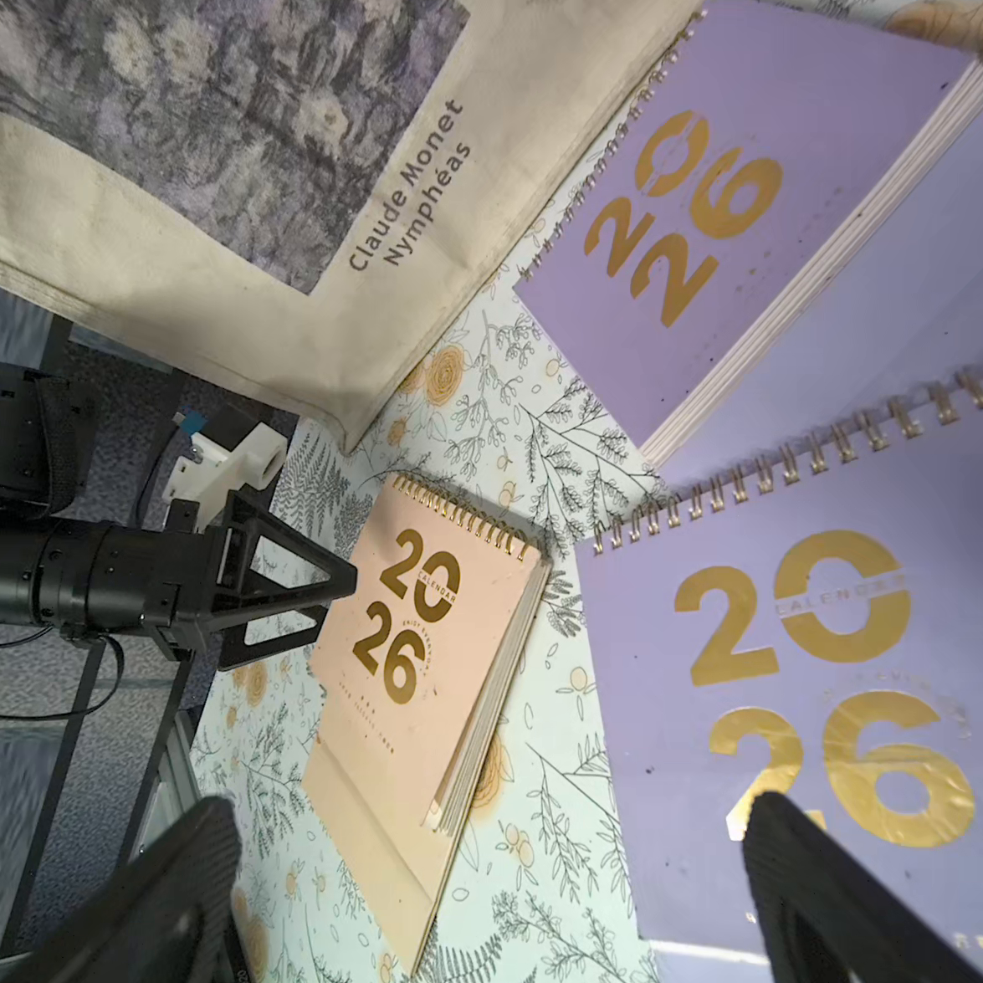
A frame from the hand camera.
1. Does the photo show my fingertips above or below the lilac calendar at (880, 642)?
below
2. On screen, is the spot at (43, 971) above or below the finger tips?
below
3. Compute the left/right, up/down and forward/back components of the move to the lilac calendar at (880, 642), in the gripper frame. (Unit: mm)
right: 120 mm, down: 23 mm, forward: 74 mm
